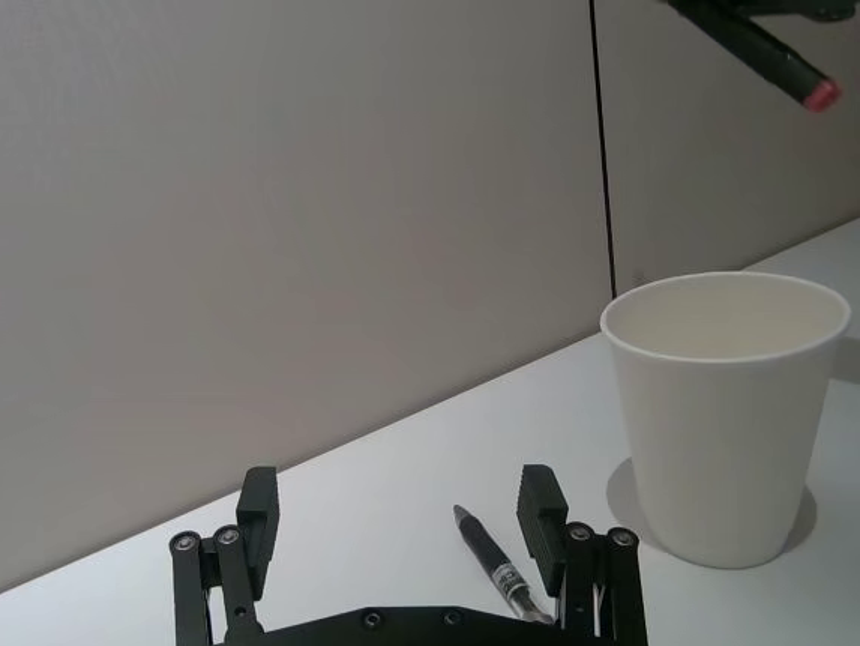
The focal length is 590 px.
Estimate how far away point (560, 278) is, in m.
0.468
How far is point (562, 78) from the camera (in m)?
0.412
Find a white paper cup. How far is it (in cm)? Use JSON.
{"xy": [722, 415], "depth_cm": 22.1}
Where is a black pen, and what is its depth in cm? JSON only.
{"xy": [497, 568], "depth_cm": 28.1}
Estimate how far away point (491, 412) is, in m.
0.425
